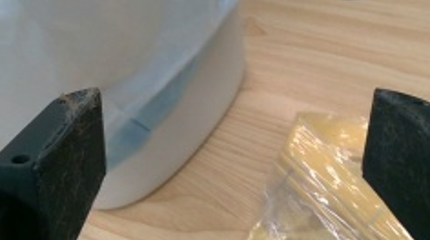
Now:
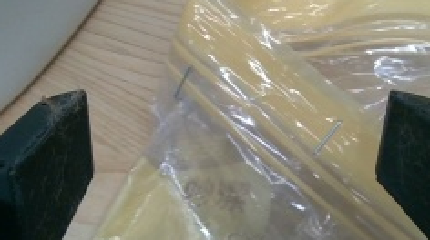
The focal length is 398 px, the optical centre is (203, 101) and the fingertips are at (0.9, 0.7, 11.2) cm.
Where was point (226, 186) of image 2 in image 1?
out of view
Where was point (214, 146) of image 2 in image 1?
[304, 218]
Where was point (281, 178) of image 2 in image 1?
[346, 239]
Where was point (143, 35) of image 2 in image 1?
[251, 143]
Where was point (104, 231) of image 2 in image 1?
out of view
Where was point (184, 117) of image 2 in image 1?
[284, 198]
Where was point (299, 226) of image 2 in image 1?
out of view
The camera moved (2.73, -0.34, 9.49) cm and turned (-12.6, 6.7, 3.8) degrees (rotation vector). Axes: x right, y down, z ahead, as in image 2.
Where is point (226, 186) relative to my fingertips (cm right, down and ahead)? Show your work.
In image 1: out of view, so can't triangulate
Depth by eye ≈ 12.8 cm
Right of the camera = (x - centre x) × depth / focal length = (226 - 203) × 12.8 / 398 = 0.7 cm
Down from the camera = (y - centre y) × depth / focal length = (186 - 101) × 12.8 / 398 = 2.7 cm
Offset = (right, down, depth) - fingertips = (0.7, 2.7, 12.8) - (0.9, 0.7, 11.2) = (-0.2, 2.0, 1.6) cm
Between the fingers? no
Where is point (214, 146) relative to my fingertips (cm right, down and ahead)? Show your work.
In image 1: (304, 218)
Lens distortion: small
Without the rotation = (304, 218) rotated by (12.6, -6.7, -3.8) degrees = (257, 121)
Shift in x = 257 - 214 = 43 px
Pixels from centre = 257 - 203 = 54 px
Depth = (focal length × move right - pixels from centre × move ahead) / shift = (398 × 2.73 - 54 × 9.49) / 43 = (1086.54 - 512.46) / 43 = 574.08 / 43 = 13.4 cm
Right of the camera = (x - centre x) × depth / focal length = (214 - 203) × 13.4 / 398 = 0.4 cm
Down from the camera = (y - centre y) × depth / focal length = (146 - 101) × 13.4 / 398 = 1.5 cm
Offset = (right, down, depth) - fingertips = (0.4, 1.5, 13.4) - (0.9, 0.7, 11.2) = (-0.5, 0.8, 2.2) cm
Between the fingers? no
